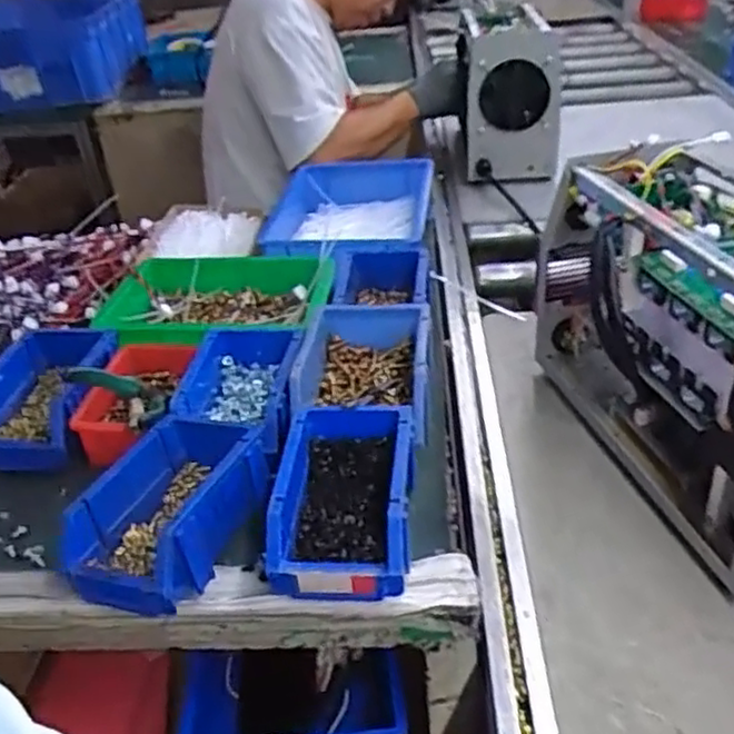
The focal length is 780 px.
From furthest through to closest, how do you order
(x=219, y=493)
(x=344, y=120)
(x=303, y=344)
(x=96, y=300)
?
1. (x=344, y=120)
2. (x=96, y=300)
3. (x=303, y=344)
4. (x=219, y=493)

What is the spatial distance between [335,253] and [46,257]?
1.523 feet

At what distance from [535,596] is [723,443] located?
0.595 feet

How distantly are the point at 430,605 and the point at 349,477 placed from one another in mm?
139

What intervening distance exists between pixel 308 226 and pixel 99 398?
56.4 cm

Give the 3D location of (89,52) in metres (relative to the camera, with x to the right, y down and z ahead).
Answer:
(-0.814, -0.922, 2.275)

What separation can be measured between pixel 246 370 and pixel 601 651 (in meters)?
0.44

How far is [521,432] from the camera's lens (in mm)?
801

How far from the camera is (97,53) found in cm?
228.7

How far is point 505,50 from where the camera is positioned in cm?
132.5

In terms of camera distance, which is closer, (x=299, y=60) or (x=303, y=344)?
(x=303, y=344)

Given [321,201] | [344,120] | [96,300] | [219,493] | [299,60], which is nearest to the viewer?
[219,493]

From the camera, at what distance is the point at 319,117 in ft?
4.66

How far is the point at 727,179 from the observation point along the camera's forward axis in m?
0.69

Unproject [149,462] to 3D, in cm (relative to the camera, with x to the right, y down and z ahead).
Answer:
(-18.1, 7.9, 64.4)

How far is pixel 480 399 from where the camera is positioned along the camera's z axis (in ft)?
2.81

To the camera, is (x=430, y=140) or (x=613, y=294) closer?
(x=613, y=294)

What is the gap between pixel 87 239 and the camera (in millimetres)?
1224

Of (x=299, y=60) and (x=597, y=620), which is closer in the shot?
(x=597, y=620)

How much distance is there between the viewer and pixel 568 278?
0.81m

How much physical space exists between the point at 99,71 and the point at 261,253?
5.479 ft

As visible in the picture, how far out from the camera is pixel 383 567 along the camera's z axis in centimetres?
54.7

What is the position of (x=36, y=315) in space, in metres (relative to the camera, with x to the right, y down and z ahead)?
(-0.436, -0.068, 1.022)
